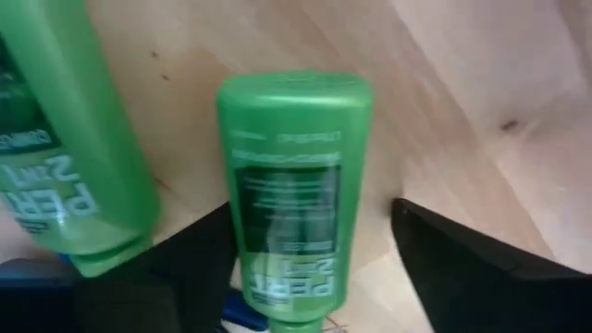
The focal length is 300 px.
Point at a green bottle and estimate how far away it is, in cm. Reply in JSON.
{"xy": [290, 185], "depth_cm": 7.4}
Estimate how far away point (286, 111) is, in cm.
6.5
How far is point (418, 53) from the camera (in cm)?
8.1
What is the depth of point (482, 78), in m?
0.085
